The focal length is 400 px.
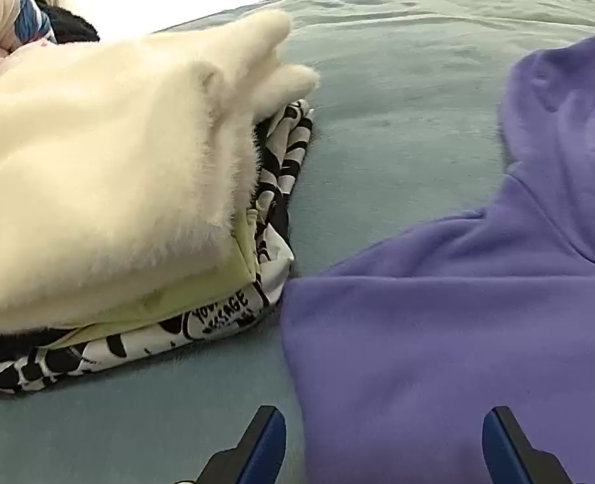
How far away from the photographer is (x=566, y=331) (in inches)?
6.59

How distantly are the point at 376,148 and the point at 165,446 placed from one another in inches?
10.33

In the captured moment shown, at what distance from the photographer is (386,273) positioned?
0.212 m

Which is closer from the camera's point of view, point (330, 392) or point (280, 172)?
point (330, 392)

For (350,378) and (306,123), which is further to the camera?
(306,123)

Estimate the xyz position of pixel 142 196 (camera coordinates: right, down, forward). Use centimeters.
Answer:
(-6.5, -2.0, 15.8)

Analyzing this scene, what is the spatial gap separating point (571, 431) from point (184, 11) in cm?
115.6

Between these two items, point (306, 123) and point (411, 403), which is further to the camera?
point (306, 123)

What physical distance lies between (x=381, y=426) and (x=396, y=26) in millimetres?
543

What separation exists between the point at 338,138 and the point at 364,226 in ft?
0.372

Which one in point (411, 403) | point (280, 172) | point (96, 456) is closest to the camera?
point (411, 403)

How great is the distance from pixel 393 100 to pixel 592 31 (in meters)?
0.459

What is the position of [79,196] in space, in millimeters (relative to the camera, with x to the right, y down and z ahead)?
(-105, -25, 172)

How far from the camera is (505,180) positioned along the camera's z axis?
22.9 cm

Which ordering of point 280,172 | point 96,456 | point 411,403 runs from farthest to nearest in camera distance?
1. point 280,172
2. point 96,456
3. point 411,403

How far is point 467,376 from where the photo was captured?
166mm

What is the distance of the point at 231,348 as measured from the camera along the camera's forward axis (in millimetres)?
222

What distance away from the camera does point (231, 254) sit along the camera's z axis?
194 mm

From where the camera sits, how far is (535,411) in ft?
0.474

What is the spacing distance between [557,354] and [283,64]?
10.79 inches

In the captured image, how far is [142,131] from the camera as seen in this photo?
172 millimetres

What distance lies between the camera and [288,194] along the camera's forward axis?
295mm

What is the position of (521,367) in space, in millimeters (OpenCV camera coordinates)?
(105, 58, 162)
